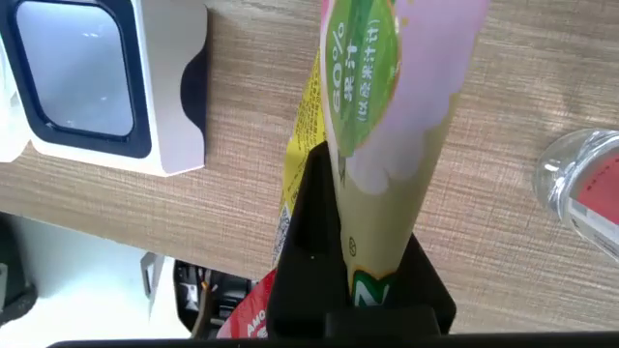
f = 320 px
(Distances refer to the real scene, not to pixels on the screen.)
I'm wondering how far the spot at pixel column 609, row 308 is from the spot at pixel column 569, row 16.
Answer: 18.1 centimetres
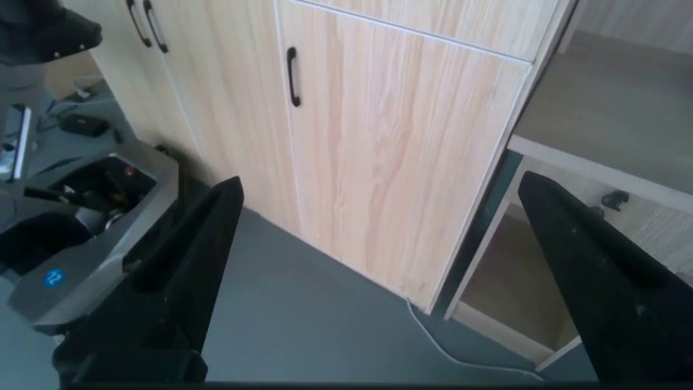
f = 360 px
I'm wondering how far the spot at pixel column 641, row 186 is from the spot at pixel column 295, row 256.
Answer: 90.8 centimetres
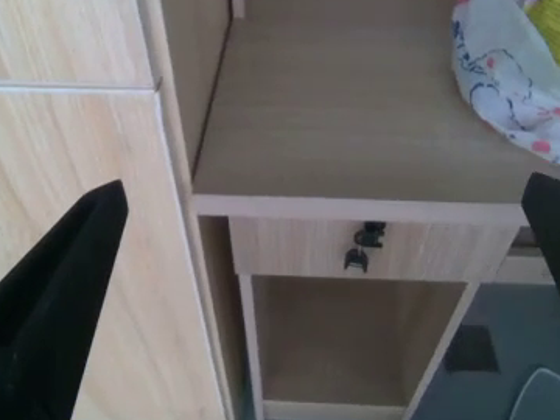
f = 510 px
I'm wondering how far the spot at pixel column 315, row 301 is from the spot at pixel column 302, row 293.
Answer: 3.0 centimetres
